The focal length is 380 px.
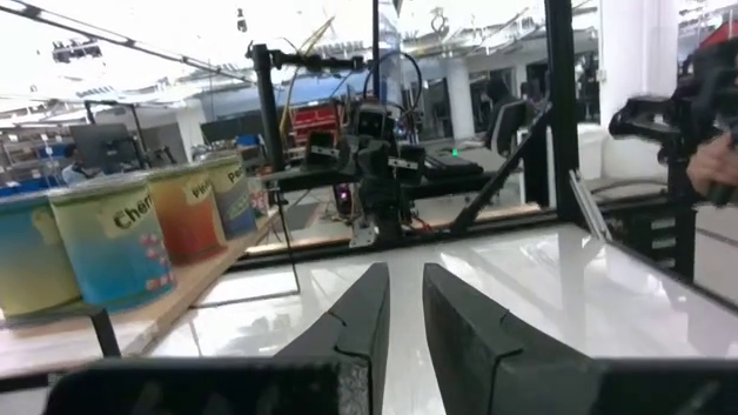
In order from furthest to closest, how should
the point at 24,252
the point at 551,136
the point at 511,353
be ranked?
the point at 551,136 → the point at 24,252 → the point at 511,353

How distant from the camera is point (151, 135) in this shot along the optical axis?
179.95 inches

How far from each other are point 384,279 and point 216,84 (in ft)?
16.913

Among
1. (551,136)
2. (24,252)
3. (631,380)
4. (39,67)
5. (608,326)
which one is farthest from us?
(39,67)

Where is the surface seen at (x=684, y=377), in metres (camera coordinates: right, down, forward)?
(0.029, 0.016, 0.035)

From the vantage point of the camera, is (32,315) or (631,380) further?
(32,315)

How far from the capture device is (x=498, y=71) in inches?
166.62

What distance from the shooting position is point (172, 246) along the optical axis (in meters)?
0.376

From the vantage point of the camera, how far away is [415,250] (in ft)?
2.425

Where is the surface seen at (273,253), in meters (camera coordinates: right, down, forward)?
(-0.208, 0.100, 0.828)

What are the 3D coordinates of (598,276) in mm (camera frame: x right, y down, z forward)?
(317, 96, 519)

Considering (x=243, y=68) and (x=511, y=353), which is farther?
(x=243, y=68)

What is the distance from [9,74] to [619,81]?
6.415m

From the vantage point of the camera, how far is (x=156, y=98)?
14.958 ft

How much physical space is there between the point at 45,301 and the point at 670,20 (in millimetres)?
4717

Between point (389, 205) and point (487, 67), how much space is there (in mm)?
4011

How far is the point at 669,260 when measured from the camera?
73.8cm

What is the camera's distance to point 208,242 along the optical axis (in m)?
0.388

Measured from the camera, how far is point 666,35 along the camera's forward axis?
11.483 feet

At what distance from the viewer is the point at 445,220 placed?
2.807ft

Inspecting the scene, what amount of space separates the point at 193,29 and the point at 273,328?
4.827 metres

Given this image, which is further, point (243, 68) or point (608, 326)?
point (243, 68)

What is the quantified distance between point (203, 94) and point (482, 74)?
3306 millimetres
